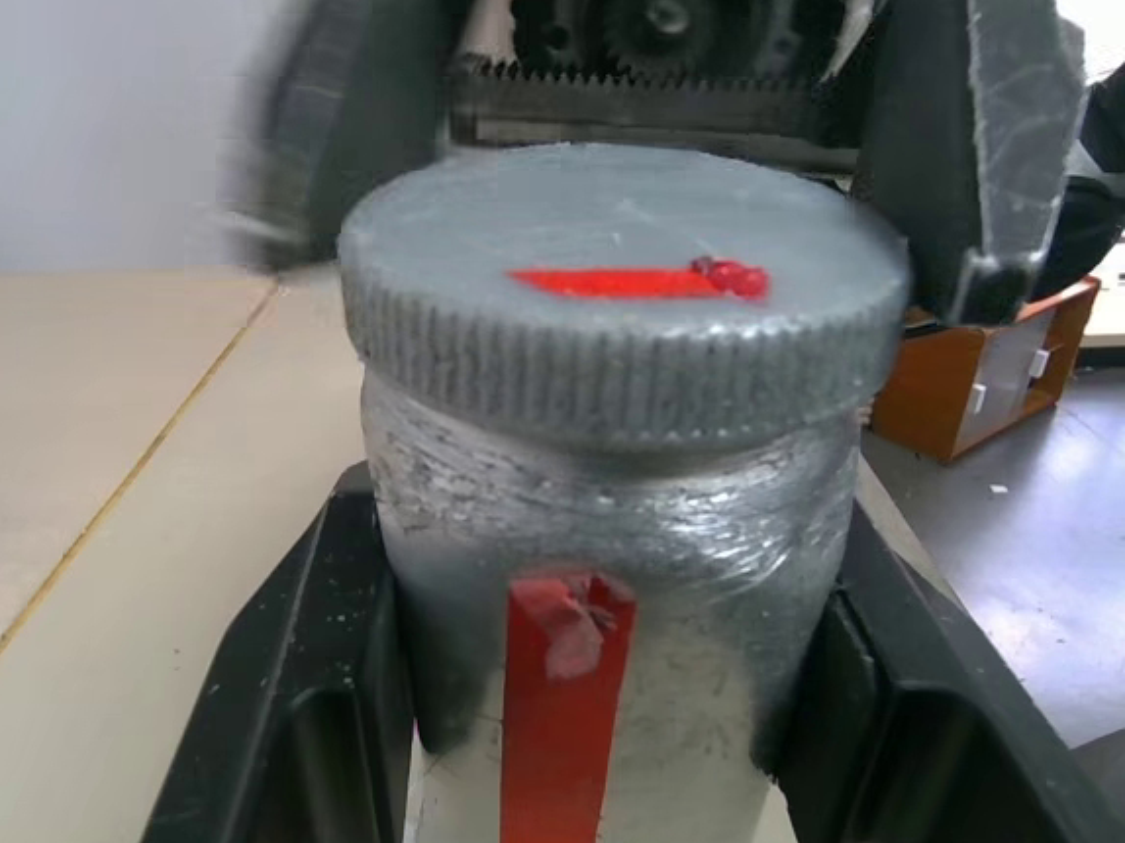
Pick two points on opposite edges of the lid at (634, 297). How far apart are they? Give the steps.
True span ≈ 4.2 cm
Edge pixels: (345, 297), (906, 297)
Span in the image = 906 - 345 = 561 px
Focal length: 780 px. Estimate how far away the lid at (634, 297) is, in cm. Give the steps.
Distance from the camera = focal length × true span / span in the image = 780 × 4.2 / 561 = 5.8 cm
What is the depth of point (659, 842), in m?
0.076
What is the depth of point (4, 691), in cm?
28.5
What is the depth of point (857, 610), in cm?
6.5
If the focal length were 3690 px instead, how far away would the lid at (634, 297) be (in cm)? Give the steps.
Distance from the camera = focal length × true span / span in the image = 3690 × 4.2 / 561 = 27.6 cm
